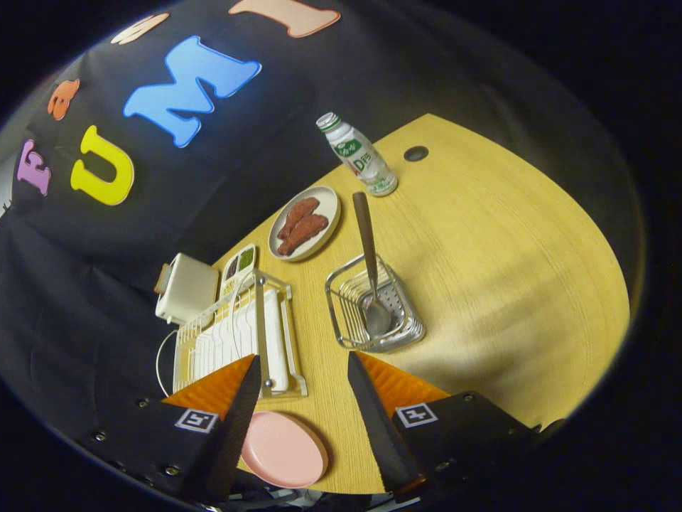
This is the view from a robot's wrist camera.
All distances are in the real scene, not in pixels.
(1) Between the point at 136,227 and the point at 412,212, what's the distance?
Solution: Measured point to point, the point at 136,227 and the point at 412,212 are 34.8 inches apart.
(2) Find a bottle and give the pixel. Don't guess: give "absent" if it isn't shown.
Solution: 358,154
(3) Tell me: the point at 193,294 or the point at 202,376, which is nearer the camera?
Solution: In this photo, of the point at 193,294 and the point at 202,376, the one closer to the camera is the point at 202,376.
